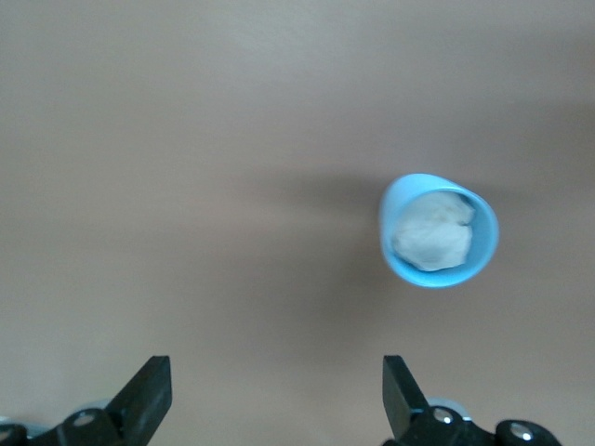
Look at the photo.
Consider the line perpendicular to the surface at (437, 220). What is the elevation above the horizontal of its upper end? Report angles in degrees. Approx. 72°
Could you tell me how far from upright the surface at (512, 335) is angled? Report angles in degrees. Approx. 90°
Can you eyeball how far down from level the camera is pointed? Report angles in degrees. Approx. 69°
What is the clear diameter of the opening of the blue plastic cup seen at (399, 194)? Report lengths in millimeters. Approx. 71 millimetres
